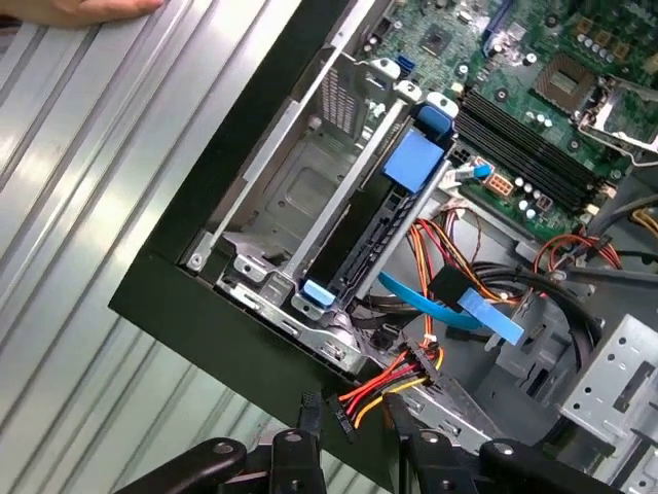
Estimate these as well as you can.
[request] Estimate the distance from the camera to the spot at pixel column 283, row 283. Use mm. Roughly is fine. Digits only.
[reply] 215
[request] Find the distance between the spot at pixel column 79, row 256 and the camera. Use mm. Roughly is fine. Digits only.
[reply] 370
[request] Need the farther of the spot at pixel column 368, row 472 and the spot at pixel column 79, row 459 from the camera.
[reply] spot at pixel column 79, row 459
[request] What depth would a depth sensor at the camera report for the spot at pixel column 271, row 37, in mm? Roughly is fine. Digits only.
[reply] 361
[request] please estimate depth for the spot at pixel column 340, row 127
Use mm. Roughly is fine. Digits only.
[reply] 337
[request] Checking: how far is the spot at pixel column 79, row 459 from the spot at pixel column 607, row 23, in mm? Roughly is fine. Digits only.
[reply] 607
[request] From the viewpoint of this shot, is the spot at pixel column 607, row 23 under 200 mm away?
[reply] no
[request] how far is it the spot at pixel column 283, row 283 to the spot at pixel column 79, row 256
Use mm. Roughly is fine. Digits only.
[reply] 258
